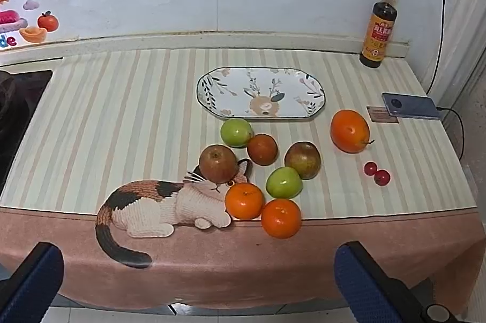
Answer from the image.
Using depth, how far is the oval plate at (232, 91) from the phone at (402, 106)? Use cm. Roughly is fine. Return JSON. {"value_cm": 42}
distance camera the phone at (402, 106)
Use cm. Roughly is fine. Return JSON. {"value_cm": 68}
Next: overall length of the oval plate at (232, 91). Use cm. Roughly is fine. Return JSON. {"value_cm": 28}
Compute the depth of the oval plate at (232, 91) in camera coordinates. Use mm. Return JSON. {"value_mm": 714}
